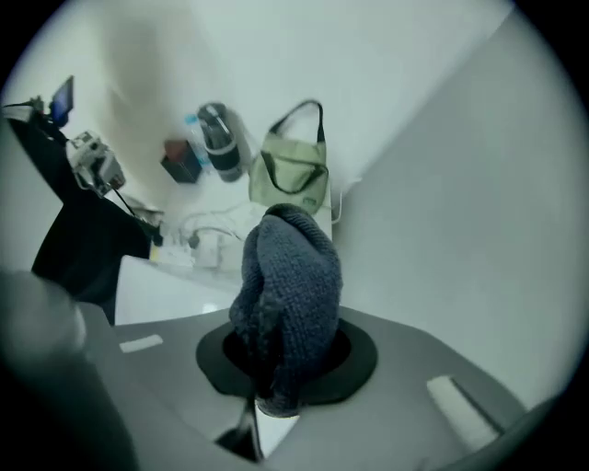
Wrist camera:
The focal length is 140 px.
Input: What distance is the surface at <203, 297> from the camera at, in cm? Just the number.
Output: 32.2
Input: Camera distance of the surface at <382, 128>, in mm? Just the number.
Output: 278
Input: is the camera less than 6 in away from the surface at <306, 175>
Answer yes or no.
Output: no
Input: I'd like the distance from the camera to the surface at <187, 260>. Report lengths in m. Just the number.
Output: 0.335
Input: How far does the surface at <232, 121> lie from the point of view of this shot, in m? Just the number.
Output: 0.298
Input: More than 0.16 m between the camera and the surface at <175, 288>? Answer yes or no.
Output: yes
